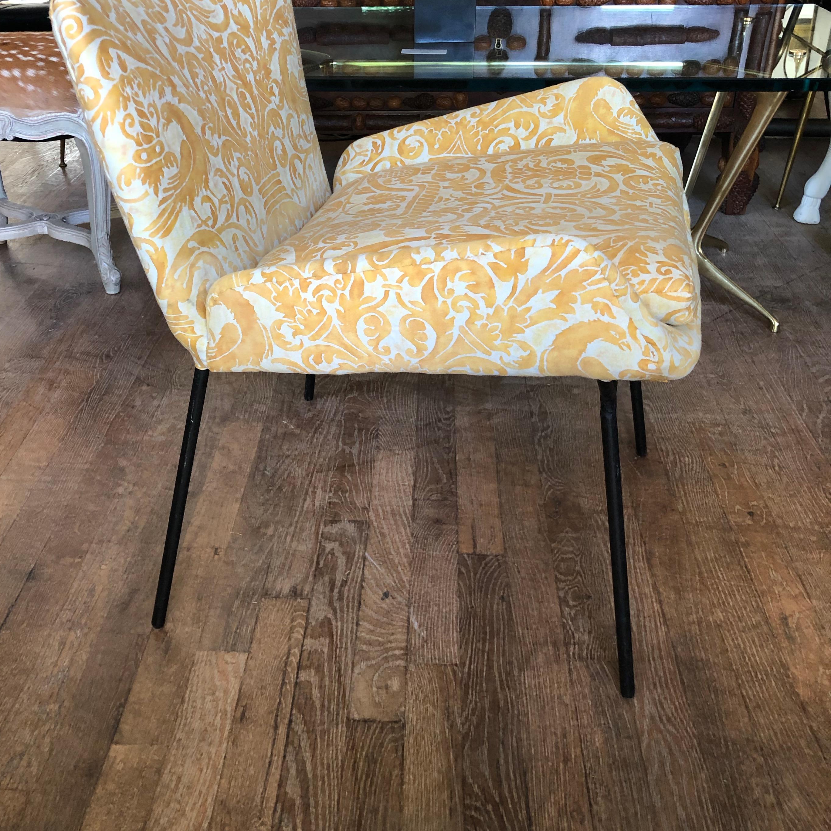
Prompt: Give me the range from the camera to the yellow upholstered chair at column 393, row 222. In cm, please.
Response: 158 cm from the camera.

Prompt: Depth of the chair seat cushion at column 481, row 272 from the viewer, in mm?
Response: Estimated at 1375 mm.

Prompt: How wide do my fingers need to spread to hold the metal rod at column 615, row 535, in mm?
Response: Roughly 14 mm.

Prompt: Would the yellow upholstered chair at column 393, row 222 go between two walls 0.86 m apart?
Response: yes

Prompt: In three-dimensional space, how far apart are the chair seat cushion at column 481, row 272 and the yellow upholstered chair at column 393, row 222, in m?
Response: Close to 0.23 m.

